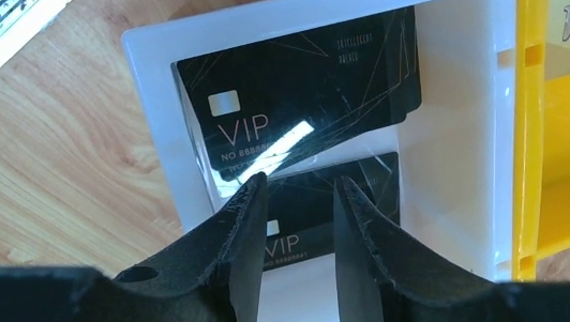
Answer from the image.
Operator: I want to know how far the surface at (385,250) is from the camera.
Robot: Roughly 88 mm
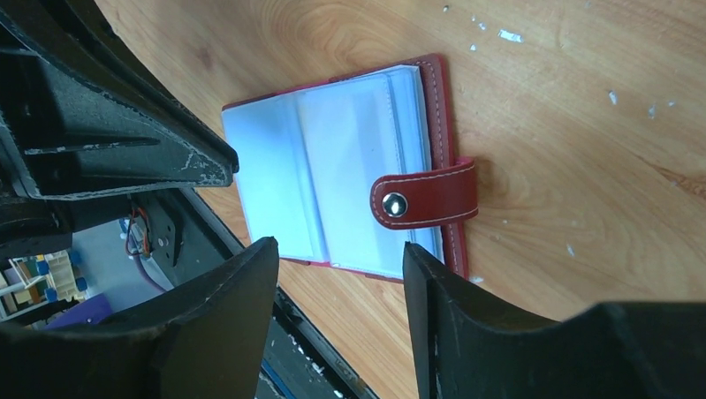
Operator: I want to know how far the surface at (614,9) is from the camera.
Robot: Roughly 108 mm
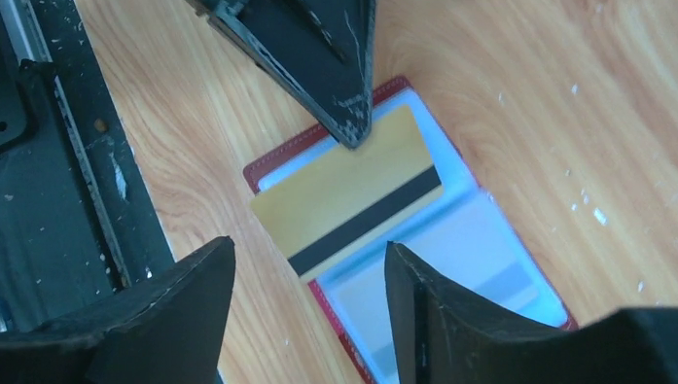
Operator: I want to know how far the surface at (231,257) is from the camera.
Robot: Roughly 140 mm
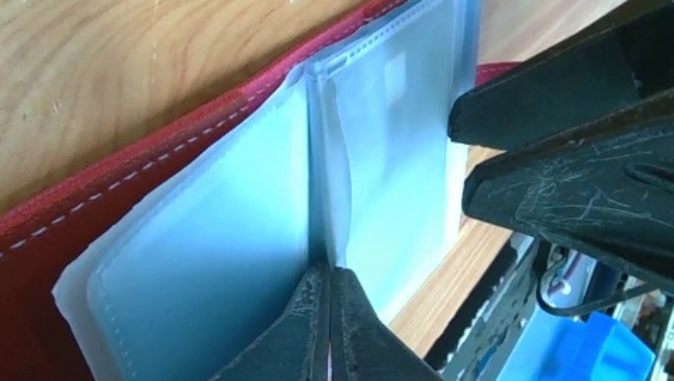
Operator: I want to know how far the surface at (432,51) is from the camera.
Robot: Roughly 157 mm
